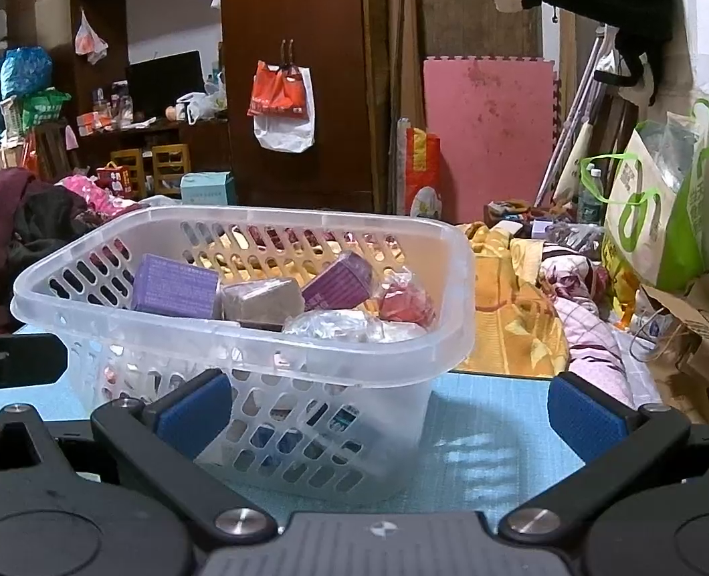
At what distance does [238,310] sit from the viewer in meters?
0.319

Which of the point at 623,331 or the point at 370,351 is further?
the point at 623,331

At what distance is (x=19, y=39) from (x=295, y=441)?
12.658 ft

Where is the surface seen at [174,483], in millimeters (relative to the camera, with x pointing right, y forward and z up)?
(-27, 67, -29)

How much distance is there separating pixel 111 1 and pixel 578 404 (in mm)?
3723

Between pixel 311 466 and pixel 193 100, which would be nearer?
pixel 311 466

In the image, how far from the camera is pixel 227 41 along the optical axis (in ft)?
7.711

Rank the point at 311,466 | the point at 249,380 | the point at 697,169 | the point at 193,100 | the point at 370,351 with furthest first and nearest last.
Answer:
the point at 193,100 → the point at 697,169 → the point at 311,466 → the point at 249,380 → the point at 370,351

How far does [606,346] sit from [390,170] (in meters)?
1.918

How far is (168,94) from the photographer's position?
2798 millimetres

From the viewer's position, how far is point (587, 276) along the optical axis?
0.997 metres

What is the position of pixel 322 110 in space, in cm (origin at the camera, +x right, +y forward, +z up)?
(-17.0, 238.2, 88.2)

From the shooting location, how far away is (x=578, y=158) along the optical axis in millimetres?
1631

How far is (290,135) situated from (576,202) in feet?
4.747

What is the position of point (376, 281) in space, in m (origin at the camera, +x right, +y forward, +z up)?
(0.017, 0.375, 0.005)

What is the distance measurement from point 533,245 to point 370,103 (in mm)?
1506

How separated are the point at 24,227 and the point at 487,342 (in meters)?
1.140

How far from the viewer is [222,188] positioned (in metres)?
2.559

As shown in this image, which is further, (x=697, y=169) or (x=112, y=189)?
(x=112, y=189)

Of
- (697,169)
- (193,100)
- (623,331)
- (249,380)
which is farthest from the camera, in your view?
(193,100)

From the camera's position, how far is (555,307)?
3.088 feet

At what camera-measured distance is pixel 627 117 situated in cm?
129.9

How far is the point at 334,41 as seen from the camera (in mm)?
2219
